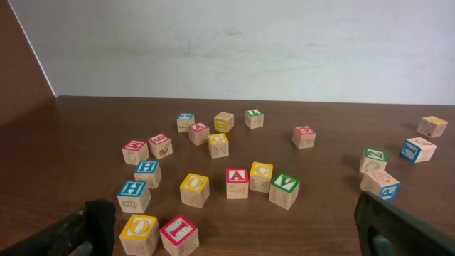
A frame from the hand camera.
How much do the fingers need to go left or right to get in line with the yellow corner block @ column 139, row 225? left by 9.7 cm
How much do the fingers need to go left or right to get in line with the cube @ column 133, row 195? left by 11.8 cm
In the eye-in-hand camera, how far vertically is the yellow corner block @ column 139, row 225 from the gripper's approach line? down by 13.5 cm
Would a 20 cm advance of the TCP along its approach vector fall short of the yellow corner block @ column 139, row 225? nope
How far away along the pointing direction is the cube @ column 133, row 195 from the gripper fingertips? 15.0 cm
